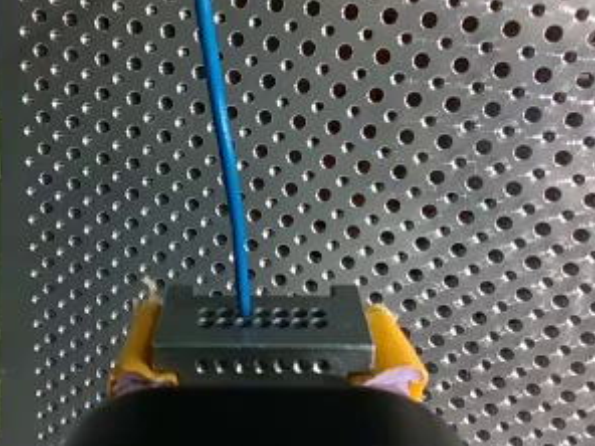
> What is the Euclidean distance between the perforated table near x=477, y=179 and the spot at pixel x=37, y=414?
About 36.3 cm.
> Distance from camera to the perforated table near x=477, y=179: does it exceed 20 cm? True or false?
True.
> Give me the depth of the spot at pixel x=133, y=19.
About 34.2 cm.
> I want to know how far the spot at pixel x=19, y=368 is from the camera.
About 44.2 cm.
